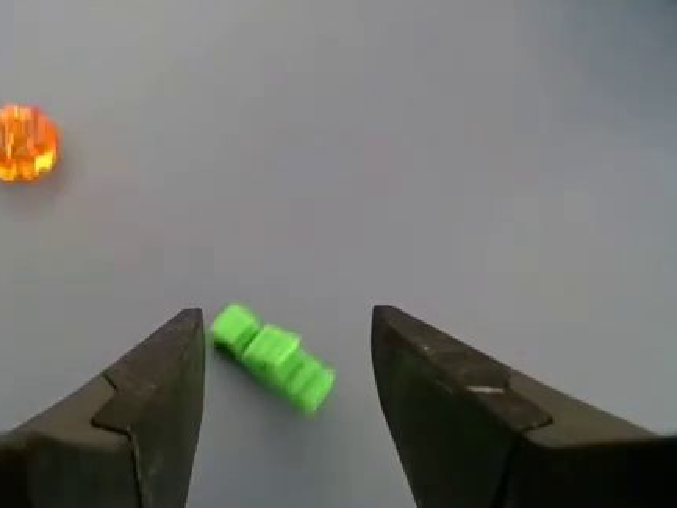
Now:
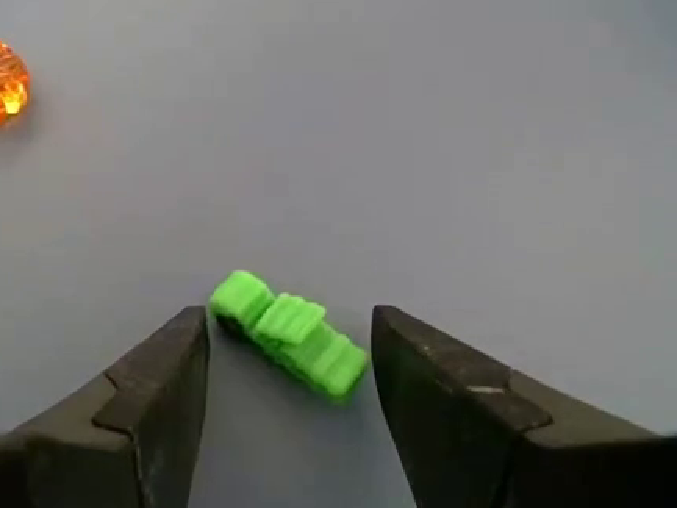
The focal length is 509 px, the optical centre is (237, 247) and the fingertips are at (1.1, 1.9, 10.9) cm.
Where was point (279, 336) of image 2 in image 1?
[264, 360]
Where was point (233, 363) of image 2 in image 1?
[225, 378]
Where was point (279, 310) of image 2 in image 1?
[263, 338]
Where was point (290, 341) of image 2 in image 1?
[271, 364]
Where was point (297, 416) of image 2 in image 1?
[279, 427]
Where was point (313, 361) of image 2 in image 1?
[290, 381]
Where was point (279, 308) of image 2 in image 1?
[263, 337]
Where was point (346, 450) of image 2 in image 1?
[323, 459]
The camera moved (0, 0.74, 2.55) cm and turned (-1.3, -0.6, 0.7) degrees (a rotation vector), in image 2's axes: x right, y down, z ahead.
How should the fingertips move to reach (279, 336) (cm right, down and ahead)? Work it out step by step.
Match in image 1: (264, 360)
Lens distortion: small
Corrected for the turn = (264, 360) rotated by (1.3, 0.6, -0.7) degrees = (271, 348)
Disparity in y = 348 − 336 = 12 px
Pixels from centre = 348 − 247 = 101 px
Depth = (focal length × move down − pixels from centre × move ahead) / disparity = (509 × 0.74 − 101 × 2.55) / 12 = (376.66 − 257.55) / 12 = 119.11 / 12 = 9.9 cm
Right of the camera = (x − centre x) × depth / focal length = (279 − 237) × 9.9 / 509 = 0.8 cm
Down from the camera = (y − centre y) × depth / focal length = (336 − 247) × 9.9 / 509 = 1.7 cm
From the fingertips = (right, down, depth) − fingertips = (0.8, 1.7, 9.9) − (1.1, 1.9, 10.9) = (-0.3, -0.2, -1.0) cm
Is that point where the fingertips would close? yes
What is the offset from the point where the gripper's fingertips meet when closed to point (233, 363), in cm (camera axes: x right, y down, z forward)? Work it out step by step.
Match in image 1: (225, 378)
Lens distortion: small
Corrected for the turn = (225, 378) rotated by (1.3, 0.6, -0.7) degrees = (232, 366)
Disparity in y = 366 − 363 = 3 px, too small to triangulate
Depth by eye ≈ 10.5 cm
Right of the camera = (x − centre x) × depth / focal length = (233 − 237) × 10.5 / 509 = -0.1 cm
Down from the camera = (y − centre y) × depth / focal length = (363 − 247) × 10.5 / 509 = 2.4 cm
From the fingertips = (right, down, depth) − fingertips = (-0.1, 2.4, 10.5) − (1.1, 1.9, 10.9) = (-1.2, 0.5, -0.4) cm
Is that point where the fingertips would close? yes
